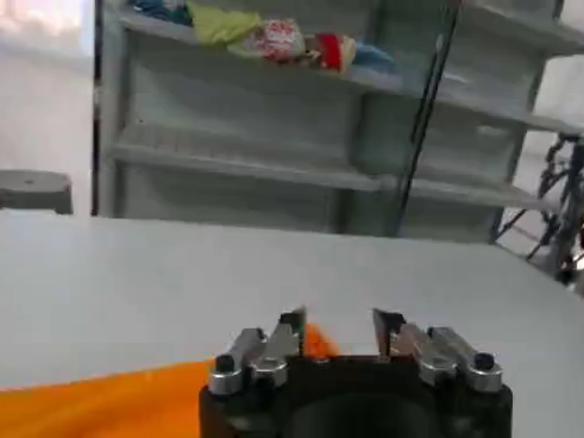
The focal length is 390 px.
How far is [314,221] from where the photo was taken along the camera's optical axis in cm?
180.3

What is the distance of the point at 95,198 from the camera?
112.1cm

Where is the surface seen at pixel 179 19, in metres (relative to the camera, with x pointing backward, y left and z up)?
(-1.158, 0.324, 0.575)

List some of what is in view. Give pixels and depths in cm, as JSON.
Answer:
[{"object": "white table", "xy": [115, 286], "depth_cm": 41.2}, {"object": "orange T-shirt", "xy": [80, 399], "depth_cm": 27.5}]

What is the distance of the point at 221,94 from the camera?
1532 mm

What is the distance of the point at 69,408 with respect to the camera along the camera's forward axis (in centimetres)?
26.6

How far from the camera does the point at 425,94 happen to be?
1245 mm

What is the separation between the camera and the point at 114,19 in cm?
108.2

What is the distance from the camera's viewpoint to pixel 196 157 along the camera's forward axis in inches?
48.93

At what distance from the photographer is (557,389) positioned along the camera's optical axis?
37.2 cm

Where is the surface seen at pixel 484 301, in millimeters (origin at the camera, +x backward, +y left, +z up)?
(-527, -269, -115)

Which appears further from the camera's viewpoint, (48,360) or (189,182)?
(189,182)

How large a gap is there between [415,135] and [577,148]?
1.13 meters

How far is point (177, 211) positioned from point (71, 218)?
110.4 cm

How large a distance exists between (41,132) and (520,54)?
6.555 feet

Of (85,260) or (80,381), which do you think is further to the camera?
(85,260)

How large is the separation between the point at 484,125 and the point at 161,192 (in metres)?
1.39

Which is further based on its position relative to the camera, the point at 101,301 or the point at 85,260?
the point at 85,260
